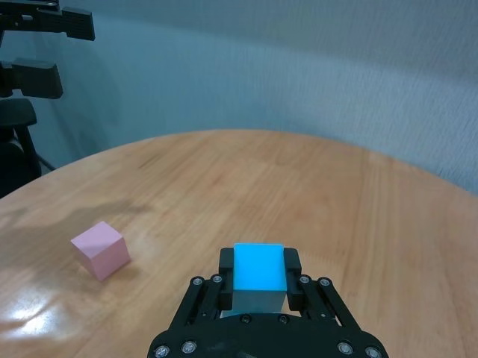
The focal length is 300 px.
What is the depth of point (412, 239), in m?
0.29
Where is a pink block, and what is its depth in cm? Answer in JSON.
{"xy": [101, 248], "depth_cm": 23.2}
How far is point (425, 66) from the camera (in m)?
0.35
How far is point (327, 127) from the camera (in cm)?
47.3
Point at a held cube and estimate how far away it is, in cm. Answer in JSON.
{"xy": [258, 269], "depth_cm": 15.4}
